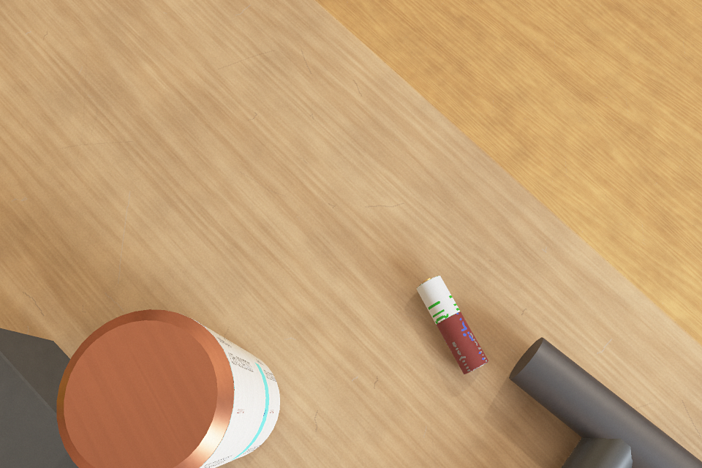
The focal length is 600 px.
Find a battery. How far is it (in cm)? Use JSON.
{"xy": [452, 325], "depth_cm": 30.3}
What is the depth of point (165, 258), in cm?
32.7
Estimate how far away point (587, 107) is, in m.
1.359
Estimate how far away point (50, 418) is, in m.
0.235
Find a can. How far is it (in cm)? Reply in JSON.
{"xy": [163, 395], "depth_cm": 17.7}
